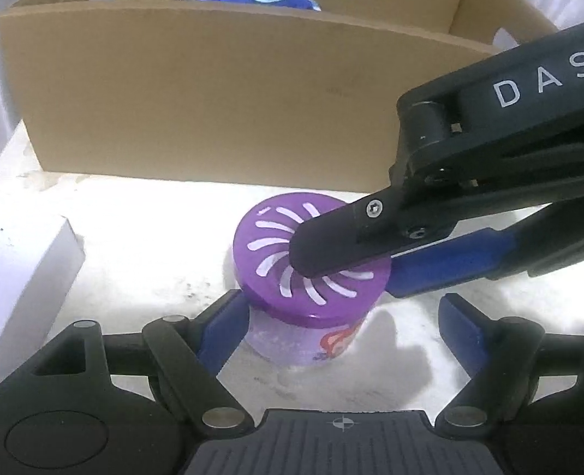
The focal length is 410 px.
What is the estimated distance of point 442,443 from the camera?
0.06 metres

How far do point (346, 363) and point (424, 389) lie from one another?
0.121 ft

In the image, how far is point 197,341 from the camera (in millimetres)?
108

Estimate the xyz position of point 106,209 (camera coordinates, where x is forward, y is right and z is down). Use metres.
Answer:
(0.203, -0.099, -0.014)

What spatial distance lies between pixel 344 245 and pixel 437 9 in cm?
33.4

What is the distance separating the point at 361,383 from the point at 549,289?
0.433 ft

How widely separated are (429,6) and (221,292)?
12.88 inches

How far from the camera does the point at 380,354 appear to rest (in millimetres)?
175

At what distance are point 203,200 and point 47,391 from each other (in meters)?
0.16

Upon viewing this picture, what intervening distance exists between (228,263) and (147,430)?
0.446 feet

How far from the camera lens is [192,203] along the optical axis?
0.700 feet

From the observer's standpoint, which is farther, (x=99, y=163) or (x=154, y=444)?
(x=99, y=163)

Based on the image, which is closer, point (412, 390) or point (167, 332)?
point (167, 332)

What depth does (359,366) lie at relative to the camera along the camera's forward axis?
0.17m

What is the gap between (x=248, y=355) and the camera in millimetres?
172

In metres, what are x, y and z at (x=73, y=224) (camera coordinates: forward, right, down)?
(0.194, -0.114, -0.005)

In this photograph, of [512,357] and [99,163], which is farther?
[99,163]

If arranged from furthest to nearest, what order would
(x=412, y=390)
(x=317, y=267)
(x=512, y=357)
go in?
(x=412, y=390) > (x=317, y=267) > (x=512, y=357)

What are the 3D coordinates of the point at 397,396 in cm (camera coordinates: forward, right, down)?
(16.4, 4.4, 6.9)

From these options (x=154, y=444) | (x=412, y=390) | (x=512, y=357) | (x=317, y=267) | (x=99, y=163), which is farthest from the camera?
(x=99, y=163)

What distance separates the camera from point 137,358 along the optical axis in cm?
9.2

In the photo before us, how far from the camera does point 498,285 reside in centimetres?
20.6

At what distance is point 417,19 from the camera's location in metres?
0.35
